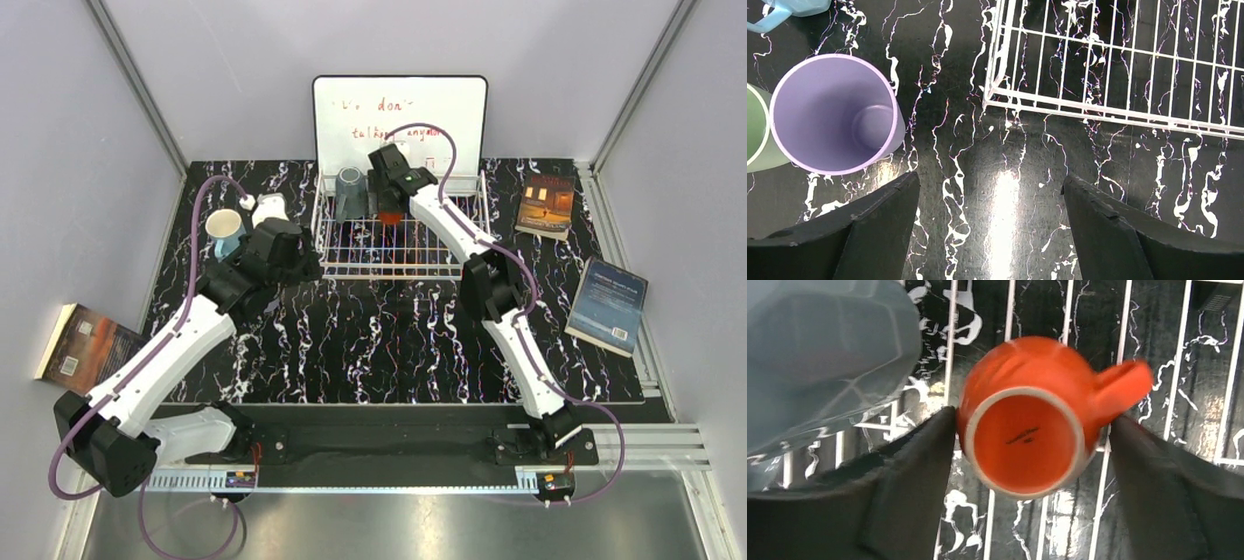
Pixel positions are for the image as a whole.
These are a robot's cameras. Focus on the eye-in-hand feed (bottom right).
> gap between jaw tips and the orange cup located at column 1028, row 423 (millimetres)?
21
